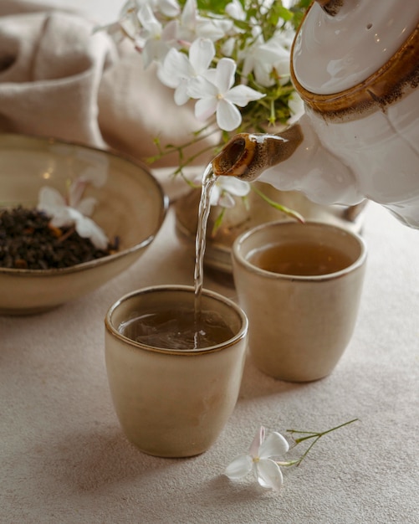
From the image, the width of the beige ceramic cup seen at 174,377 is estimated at 7 cm.
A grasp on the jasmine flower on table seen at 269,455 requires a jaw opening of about 3 cm.
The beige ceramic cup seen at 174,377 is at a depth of 60 cm.
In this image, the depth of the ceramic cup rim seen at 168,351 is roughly 59 cm.
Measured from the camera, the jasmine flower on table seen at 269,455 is 63 cm away.
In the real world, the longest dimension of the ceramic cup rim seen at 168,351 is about 8 cm.
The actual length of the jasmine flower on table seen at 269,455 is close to 8 cm.
